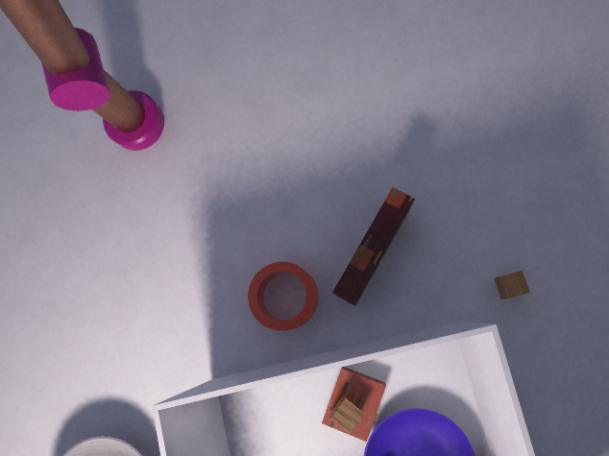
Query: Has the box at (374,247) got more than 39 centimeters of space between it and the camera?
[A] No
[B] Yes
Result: [B] Yes
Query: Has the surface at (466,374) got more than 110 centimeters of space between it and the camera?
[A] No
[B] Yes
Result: [A] No
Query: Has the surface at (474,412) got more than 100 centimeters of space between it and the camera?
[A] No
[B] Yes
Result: [A] No
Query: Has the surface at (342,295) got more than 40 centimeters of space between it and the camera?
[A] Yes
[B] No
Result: [A] Yes
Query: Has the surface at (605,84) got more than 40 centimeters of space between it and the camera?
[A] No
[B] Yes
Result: [B] Yes
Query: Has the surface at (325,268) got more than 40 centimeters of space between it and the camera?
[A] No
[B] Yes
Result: [B] Yes
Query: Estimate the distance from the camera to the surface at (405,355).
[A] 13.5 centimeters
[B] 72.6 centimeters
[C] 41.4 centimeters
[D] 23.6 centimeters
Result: [B] 72.6 centimeters
